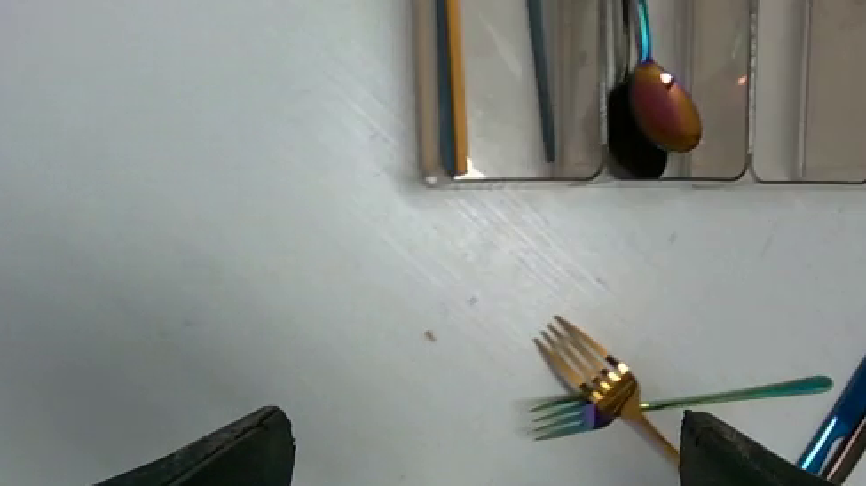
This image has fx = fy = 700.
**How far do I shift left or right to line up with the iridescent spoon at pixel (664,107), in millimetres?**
right: 85 millimetres

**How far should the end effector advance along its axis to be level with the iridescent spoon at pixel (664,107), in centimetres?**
24.7 centimetres

